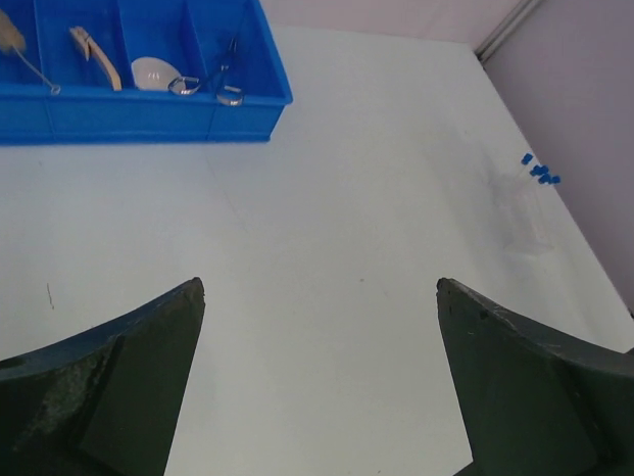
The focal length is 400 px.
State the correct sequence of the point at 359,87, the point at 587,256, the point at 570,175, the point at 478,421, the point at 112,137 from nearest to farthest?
the point at 478,421, the point at 112,137, the point at 359,87, the point at 587,256, the point at 570,175

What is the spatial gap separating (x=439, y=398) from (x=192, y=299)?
43.7 cm

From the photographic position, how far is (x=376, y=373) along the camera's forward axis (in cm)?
46.6

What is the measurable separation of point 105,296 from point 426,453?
38.6 centimetres

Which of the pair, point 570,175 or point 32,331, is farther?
point 570,175

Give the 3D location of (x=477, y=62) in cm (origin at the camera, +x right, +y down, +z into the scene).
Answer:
(35.6, -38.8, 87.6)

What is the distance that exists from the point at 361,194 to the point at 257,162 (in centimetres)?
15.5

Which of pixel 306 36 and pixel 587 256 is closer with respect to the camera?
pixel 306 36

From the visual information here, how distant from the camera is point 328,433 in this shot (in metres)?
0.416

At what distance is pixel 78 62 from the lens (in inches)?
18.59

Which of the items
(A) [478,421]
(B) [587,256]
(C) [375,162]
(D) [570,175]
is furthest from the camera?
(D) [570,175]

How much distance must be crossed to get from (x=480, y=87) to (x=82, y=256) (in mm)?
802

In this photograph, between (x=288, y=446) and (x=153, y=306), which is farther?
(x=288, y=446)

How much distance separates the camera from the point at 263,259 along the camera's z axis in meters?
0.471

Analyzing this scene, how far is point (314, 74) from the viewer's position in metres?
0.643

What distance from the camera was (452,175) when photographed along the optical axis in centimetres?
67.5

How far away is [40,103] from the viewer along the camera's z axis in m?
0.378

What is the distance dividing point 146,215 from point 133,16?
27.5 cm

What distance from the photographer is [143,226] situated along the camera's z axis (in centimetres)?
43.2

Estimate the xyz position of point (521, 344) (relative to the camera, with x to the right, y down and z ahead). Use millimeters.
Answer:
(44, 23, 84)

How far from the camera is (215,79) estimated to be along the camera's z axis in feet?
1.774

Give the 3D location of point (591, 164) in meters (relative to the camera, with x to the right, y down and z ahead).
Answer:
(0.559, -0.149, 0.797)

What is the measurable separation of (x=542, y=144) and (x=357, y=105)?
48.5 centimetres
